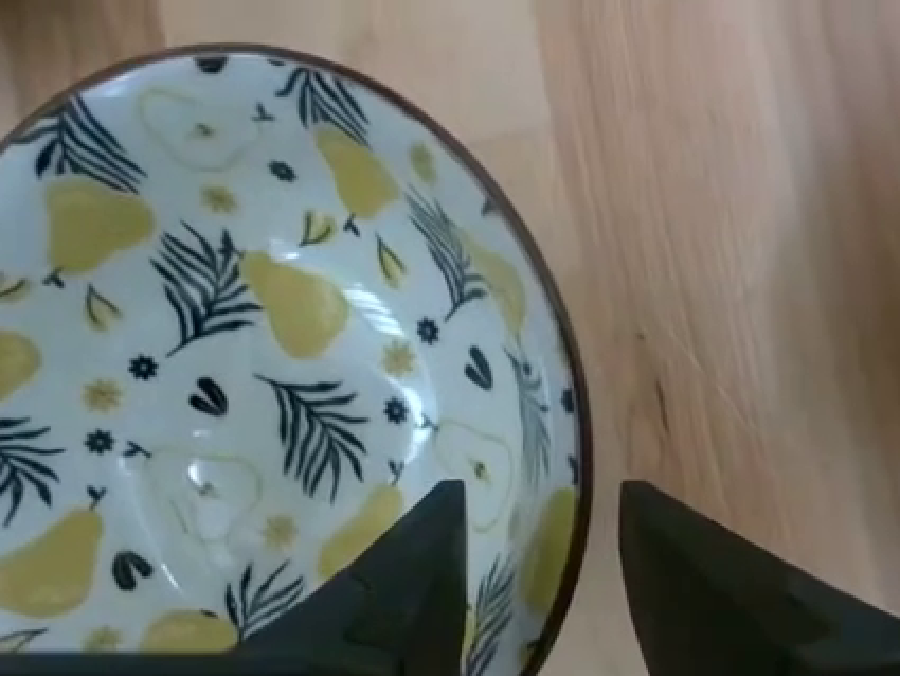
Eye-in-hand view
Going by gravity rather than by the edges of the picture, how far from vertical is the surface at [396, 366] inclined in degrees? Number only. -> 79
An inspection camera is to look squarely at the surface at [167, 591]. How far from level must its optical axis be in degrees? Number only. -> 45
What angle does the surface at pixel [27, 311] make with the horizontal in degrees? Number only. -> 62
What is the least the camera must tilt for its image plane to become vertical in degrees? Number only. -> 74
